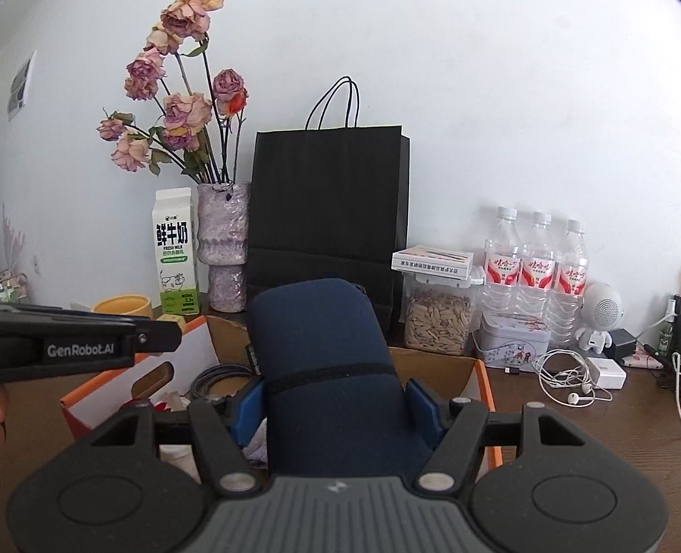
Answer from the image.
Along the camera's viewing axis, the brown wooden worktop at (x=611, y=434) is 26.5 cm out.
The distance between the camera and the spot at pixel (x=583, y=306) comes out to 45.7 cm.
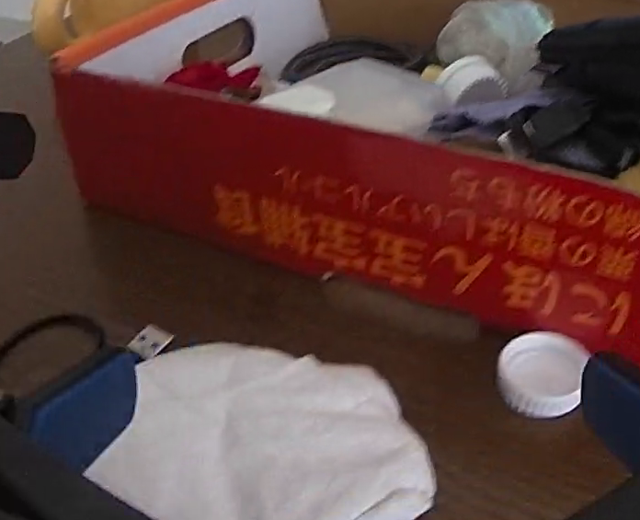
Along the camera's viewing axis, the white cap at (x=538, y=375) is 20.2 cm out.
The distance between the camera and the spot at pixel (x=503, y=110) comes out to 26.3 cm.
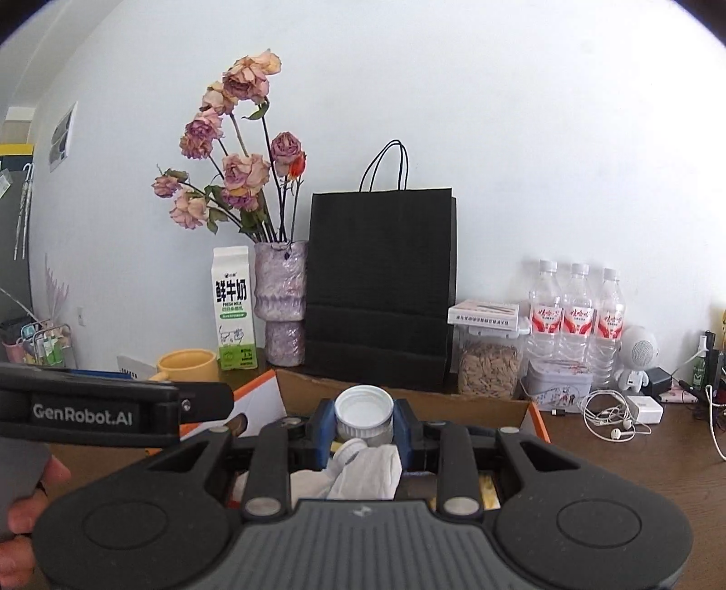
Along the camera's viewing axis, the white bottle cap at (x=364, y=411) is 12.6 cm out.
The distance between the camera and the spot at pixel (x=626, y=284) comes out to 48.1 cm.
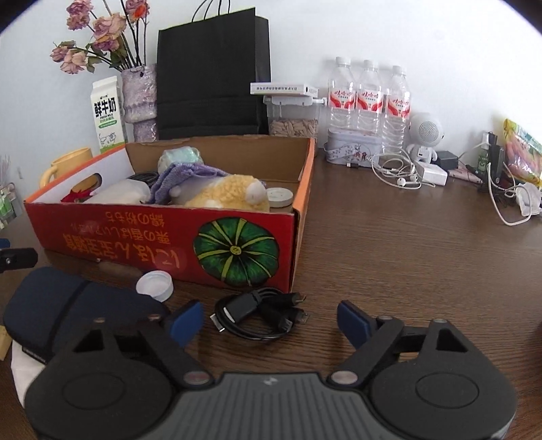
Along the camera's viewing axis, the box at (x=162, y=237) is 16.6 cm out.
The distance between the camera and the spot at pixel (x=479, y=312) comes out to 15.6 cm.
